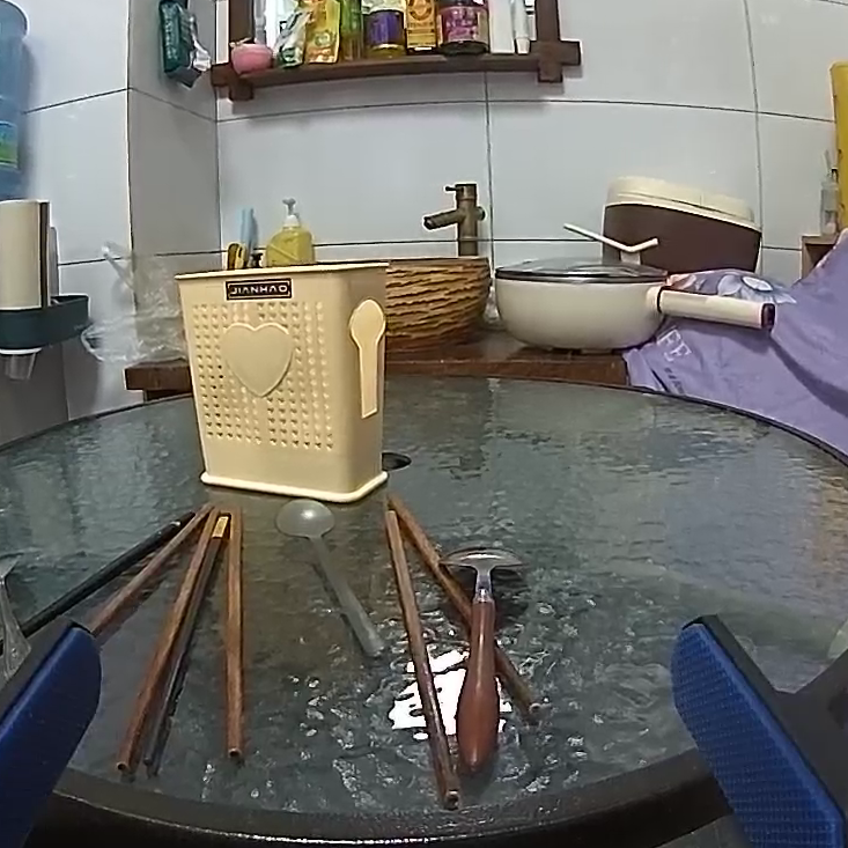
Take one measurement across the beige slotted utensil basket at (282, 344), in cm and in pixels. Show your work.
Real size ≈ 13.8 cm
Opposite edges: (192, 386), (381, 382)
Size in pixels = √((381 − 192)² + (386 − 382)²) = 189 px
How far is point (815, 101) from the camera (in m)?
1.244
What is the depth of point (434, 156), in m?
1.415
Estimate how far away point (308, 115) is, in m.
1.434
